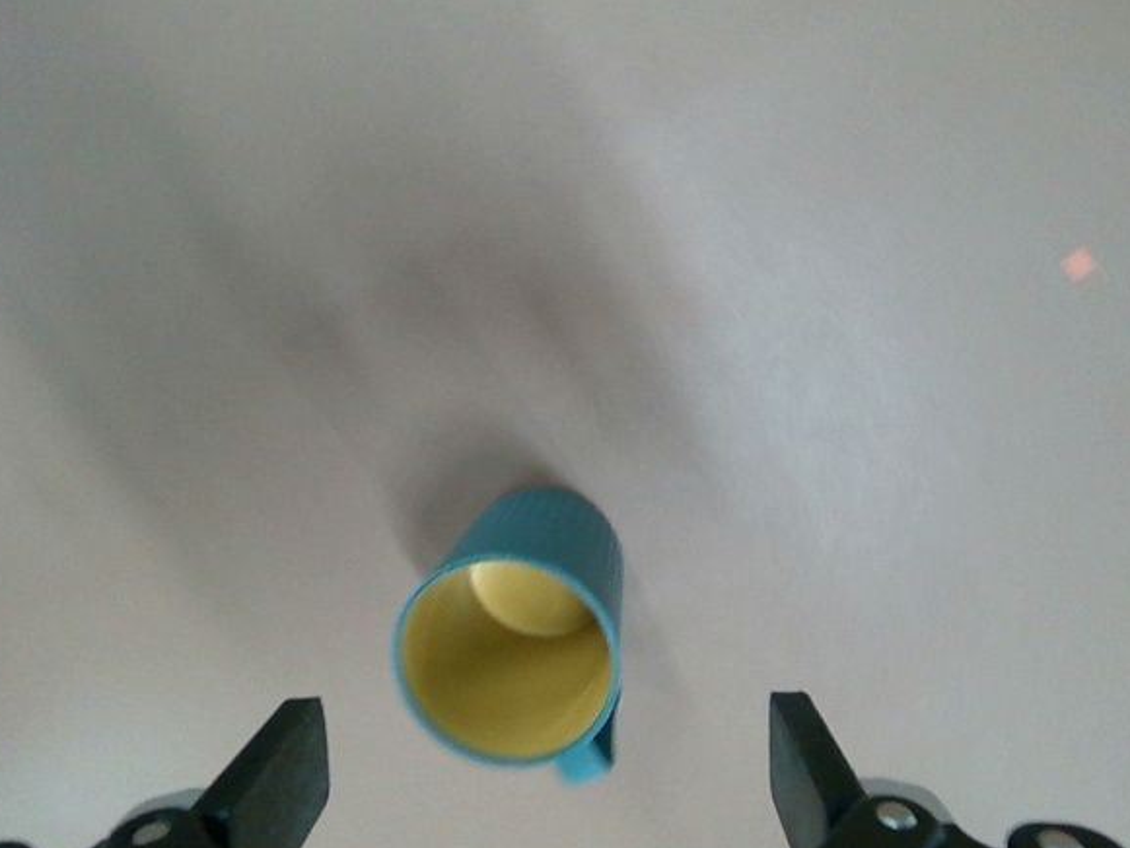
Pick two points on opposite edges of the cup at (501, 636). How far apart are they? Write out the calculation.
Actual size ≈ 7.8 cm
Edges: (395, 636), (619, 636)
Size in pixels = 619 - 395 = 224 px
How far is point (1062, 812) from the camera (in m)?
0.342
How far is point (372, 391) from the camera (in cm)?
33.3
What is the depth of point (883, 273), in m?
0.303
